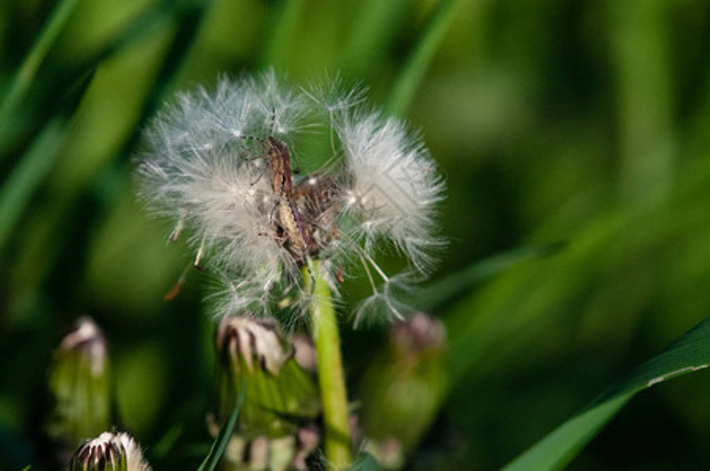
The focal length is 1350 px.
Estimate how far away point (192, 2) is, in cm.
23.7
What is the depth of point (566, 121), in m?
0.29
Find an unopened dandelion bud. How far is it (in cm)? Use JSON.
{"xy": [80, 385], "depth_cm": 20.0}
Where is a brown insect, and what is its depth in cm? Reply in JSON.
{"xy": [288, 203], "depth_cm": 17.8}
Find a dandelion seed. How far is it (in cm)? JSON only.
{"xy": [280, 204], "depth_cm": 17.8}
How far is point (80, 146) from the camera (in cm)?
27.2
